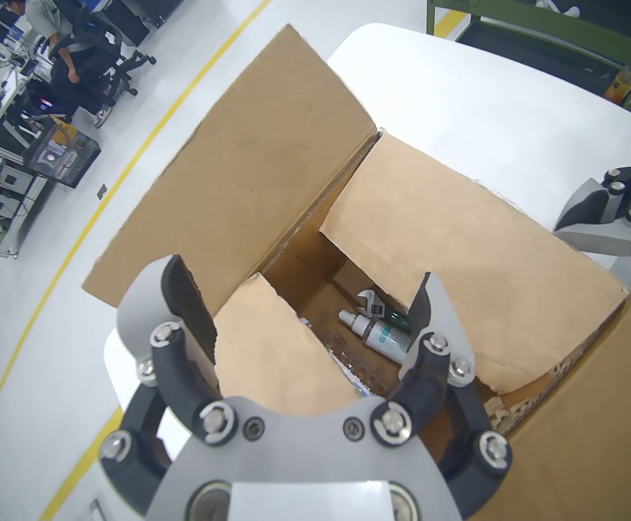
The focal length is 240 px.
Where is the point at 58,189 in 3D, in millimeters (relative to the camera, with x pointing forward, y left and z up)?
(2192, 2511, 735)

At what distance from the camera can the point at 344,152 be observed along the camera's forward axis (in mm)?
227

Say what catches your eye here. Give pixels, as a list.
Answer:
- spray bottle (379, 338)
- wrench (377, 308)

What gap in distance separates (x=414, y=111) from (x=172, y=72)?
2.418m

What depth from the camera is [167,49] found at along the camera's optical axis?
2.044m

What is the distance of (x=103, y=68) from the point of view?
6.234 feet

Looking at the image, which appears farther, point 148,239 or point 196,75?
point 196,75

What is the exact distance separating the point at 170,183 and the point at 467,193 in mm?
255

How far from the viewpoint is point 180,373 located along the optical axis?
0.222 ft

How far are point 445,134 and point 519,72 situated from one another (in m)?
0.163

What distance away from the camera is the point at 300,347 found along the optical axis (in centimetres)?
20.7

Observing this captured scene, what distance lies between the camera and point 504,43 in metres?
0.826

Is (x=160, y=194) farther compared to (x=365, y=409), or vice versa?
(x=160, y=194)

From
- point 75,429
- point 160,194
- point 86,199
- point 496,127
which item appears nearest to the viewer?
point 160,194

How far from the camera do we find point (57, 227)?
6.630 feet

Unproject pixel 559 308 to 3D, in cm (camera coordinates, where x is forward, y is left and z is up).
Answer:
(15.4, -17.9, -3.3)

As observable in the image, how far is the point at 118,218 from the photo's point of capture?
66.11 inches

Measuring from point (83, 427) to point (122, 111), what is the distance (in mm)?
2550
